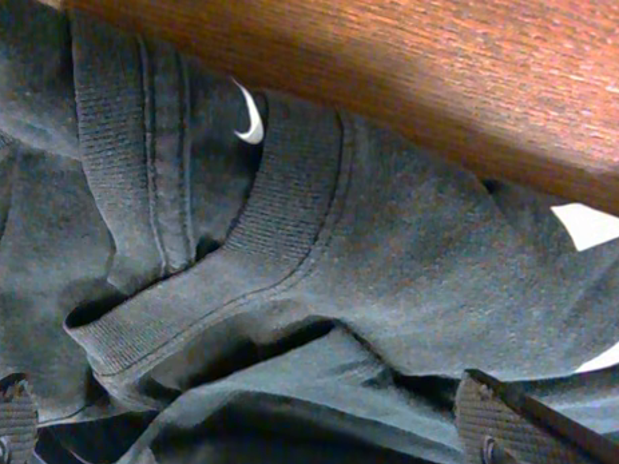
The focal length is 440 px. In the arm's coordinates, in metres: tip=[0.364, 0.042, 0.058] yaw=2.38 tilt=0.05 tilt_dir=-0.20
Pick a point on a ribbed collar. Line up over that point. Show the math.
Ribbed collar: at (219, 268)
Going straight down, the gripper lands at: (250, 300)
Error right in the image: about -0.009 m
Error up in the image: about 0.012 m
Image right, in the arm's axes = (cos(yaw), sin(yaw)) = (cos(2.38), sin(2.38)) = (-0.724, 0.690)
Image up, in the arm's axes = (-sin(yaw), cos(yaw)) = (-0.690, -0.724)
Move = error right * image right + error up * image up = -0.009 * (-0.724, 0.690) + 0.012 * (-0.690, -0.724) = (-0.002, -0.015) m
Goal = tip + move = (0.364, 0.042) + (-0.002, -0.015) = (0.362, 0.027) m
Length of the move = sqrt((-0.002)^2 + (-0.015)^2) = 0.015 m
Lined up already (within 0.02 m)? 0.015 < 0.02, so yes
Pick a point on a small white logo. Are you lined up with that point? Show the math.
Small white logo: at (254, 131)
Going straight down, the gripper lands at: (250, 300)
Error right in the image: about 0.000 m
Error up in the image: about 0.048 m
Image right, in the arm's axes = (cos(yaw), sin(yaw)) = (cos(2.38), sin(2.38)) = (-0.724, 0.690)
Image up, in the arm's axes = (-sin(yaw), cos(yaw)) = (-0.690, -0.724)
Move = error right * image right + error up * image up = 0.000 * (-0.724, 0.690) + 0.048 * (-0.690, -0.724) = (-0.033, -0.035) m
Goal = tip + move = (0.364, 0.042) + (-0.033, -0.035) = (0.331, 0.007) m
Length of the move = sqrt((-0.033)^2 + (-0.035)^2) = 0.048 m
Lined up (within 0.02 m)? 0.048 >= 0.02, so no
